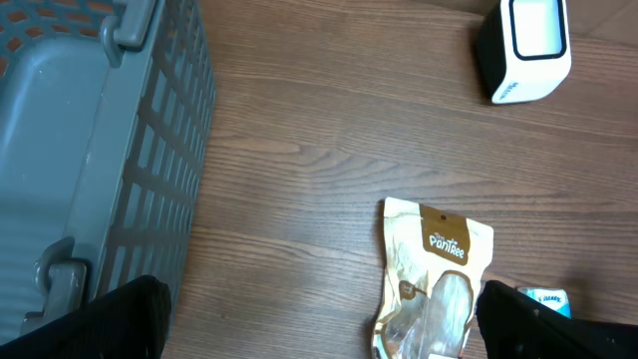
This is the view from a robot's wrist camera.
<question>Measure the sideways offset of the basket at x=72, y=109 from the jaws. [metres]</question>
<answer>My estimate is 0.299 m to the left.</answer>
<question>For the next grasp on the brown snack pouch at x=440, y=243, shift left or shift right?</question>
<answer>Right, as far as I can tell.</answer>
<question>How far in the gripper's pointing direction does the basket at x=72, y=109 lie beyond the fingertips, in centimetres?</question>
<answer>Around 31.1 cm to go.</answer>
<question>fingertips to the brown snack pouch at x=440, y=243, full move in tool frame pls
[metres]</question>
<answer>It's 0.137 m to the right, 0.157 m down and 0.231 m forward.</answer>
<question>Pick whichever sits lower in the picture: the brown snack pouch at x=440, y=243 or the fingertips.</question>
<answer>The fingertips are lower in the picture.</answer>
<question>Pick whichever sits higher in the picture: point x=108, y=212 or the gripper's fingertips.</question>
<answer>Point x=108, y=212 is higher in the picture.</answer>
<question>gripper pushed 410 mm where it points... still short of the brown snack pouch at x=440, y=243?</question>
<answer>Nope.</answer>
